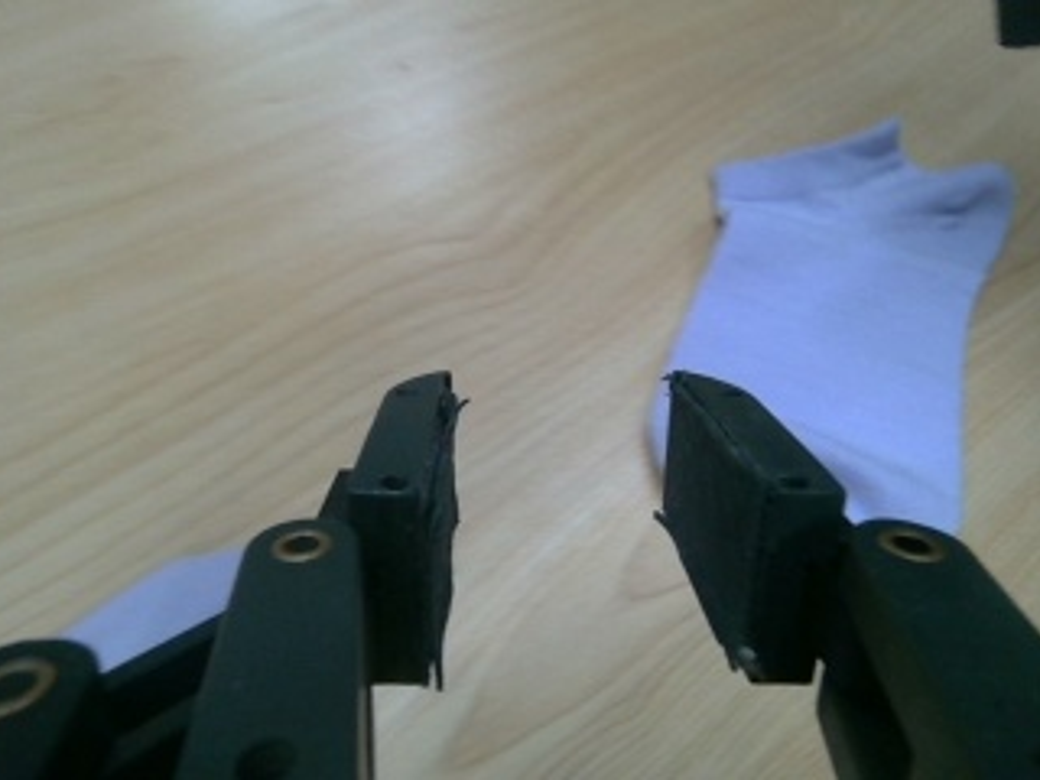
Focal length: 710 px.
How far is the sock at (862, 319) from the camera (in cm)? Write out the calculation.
Real size ≈ 8.2 cm
Edges: (698, 293), (967, 336)
Size in the image = sqrt((967 - 698)^2 + (336 - 293)^2) = 272 px
Depth = focal length * real size / size in the image = 710 * 8.2 / 272 = 21.4 cm
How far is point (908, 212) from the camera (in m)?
0.241
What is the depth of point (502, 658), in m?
0.161
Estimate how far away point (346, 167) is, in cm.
25.2
